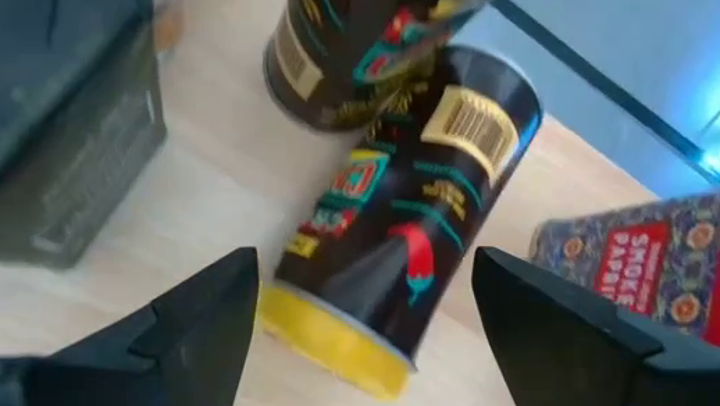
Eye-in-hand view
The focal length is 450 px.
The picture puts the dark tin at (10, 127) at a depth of sixty-three millimetres.
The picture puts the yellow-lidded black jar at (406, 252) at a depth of one hundred twenty-five millimetres.
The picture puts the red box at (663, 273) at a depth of one hundred thirty-six millimetres.
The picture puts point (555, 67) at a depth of one thousand four hundred sixty-two millimetres.
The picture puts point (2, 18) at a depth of sixty-three millimetres.
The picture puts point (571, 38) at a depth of one thousand five hundred fifteen millimetres.
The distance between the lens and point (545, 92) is one thousand four hundred twenty-five millimetres.
